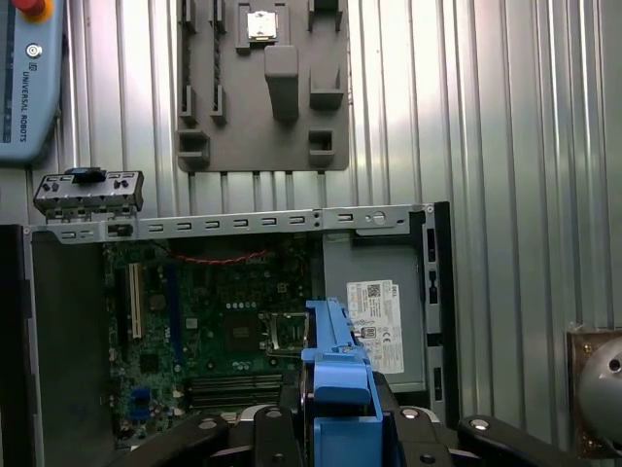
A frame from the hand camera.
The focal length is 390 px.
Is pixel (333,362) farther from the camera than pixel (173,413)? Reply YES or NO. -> NO
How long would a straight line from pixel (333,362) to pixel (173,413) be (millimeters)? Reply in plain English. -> Just about 397 mm.
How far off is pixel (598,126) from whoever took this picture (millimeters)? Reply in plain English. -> Estimated at 487 mm.
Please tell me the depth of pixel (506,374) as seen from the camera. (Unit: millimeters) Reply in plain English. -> Estimated at 481 mm.
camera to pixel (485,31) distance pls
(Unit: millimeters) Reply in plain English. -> Roughly 483 mm from the viewpoint.
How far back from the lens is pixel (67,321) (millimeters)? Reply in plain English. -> 359 mm from the camera.
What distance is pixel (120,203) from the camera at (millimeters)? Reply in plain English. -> Roughly 342 mm.
